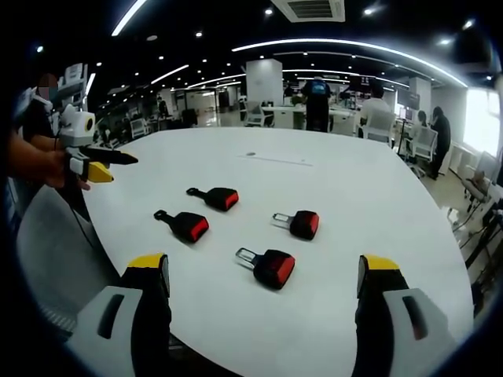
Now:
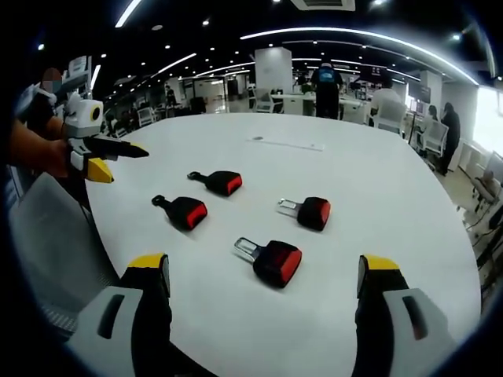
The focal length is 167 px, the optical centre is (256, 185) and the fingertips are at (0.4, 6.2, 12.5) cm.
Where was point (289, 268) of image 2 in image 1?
[284, 272]
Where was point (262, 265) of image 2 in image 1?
[261, 270]
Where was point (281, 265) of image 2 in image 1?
[277, 269]
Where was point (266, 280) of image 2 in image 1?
[265, 284]
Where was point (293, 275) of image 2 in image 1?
[288, 279]
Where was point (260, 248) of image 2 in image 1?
[258, 256]
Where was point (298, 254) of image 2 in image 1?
[291, 261]
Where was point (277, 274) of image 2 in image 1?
[274, 277]
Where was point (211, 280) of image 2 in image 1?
[216, 285]
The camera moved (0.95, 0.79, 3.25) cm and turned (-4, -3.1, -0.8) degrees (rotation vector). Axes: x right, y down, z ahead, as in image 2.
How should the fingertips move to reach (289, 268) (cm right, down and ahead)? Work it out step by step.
In image 1: (284, 272)
Lens distortion: too large to triangulate
Depth: about 17.5 cm
Right of the camera: about 3.9 cm
Down from the camera: about 9.7 cm
From the fingertips = (right, down, depth) - fingertips = (3.9, 9.7, 17.5) - (0.4, 6.2, 12.5) = (3.5, 3.5, 5.0) cm
If I closed now, would that point be between the fingertips? no
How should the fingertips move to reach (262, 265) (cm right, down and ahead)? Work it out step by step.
In image 1: (261, 270)
Lens distortion: small
With the camera's turn undone = (261, 270) rotated by (4, 3.1, 0.8) degrees = (269, 256)
Parallax in y = 256 - 265 = -9 px, too small to triangulate
Depth: about 18.0 cm
Right of the camera: about 0.7 cm
Down from the camera: about 9.4 cm
From the fingertips = (right, down, depth) - fingertips = (0.7, 9.4, 18.0) - (0.4, 6.2, 12.5) = (0.3, 3.2, 5.5) cm
If I closed now, would that point be between the fingertips? no
